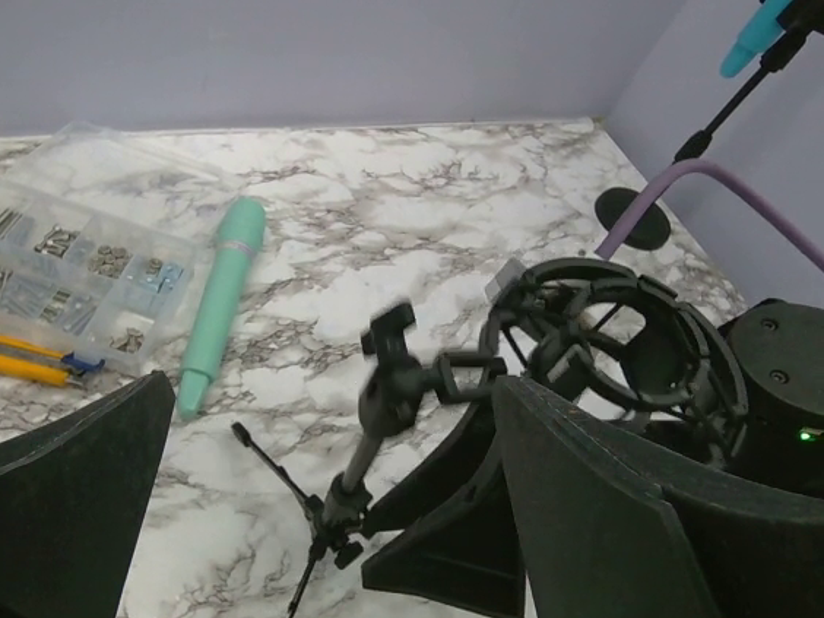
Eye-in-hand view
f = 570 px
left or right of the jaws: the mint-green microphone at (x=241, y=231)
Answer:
left
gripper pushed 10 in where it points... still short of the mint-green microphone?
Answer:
Yep.
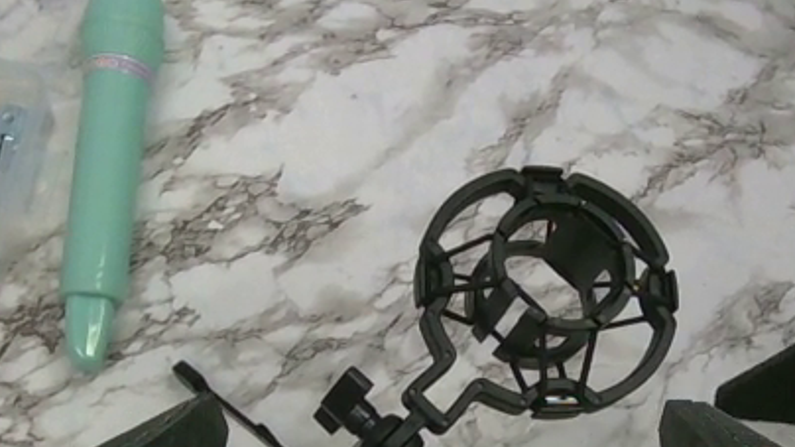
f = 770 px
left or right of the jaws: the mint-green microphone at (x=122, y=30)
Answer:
left
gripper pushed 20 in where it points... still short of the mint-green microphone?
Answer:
Nope.
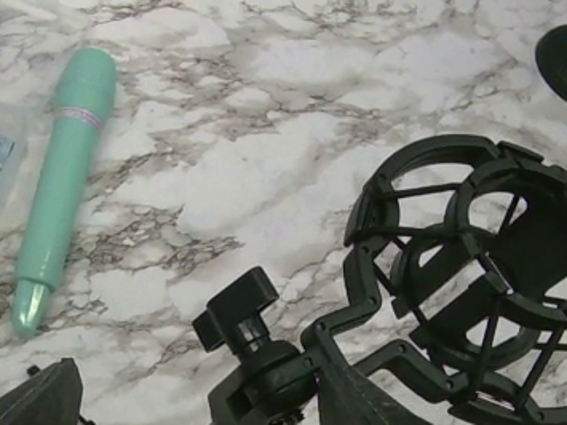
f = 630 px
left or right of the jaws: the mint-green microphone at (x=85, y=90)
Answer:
left
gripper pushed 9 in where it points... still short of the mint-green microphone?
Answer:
Yep.
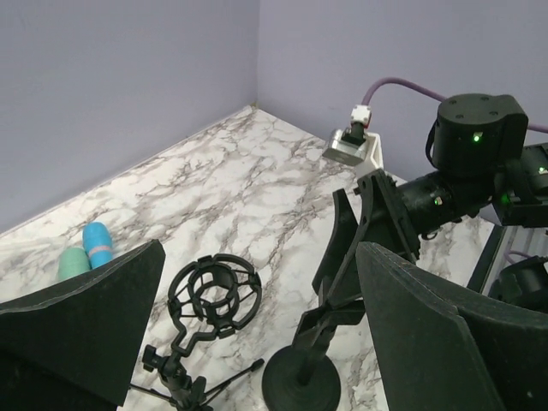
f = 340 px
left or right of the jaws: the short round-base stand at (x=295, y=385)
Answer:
right
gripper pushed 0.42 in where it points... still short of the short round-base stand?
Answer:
Yep.
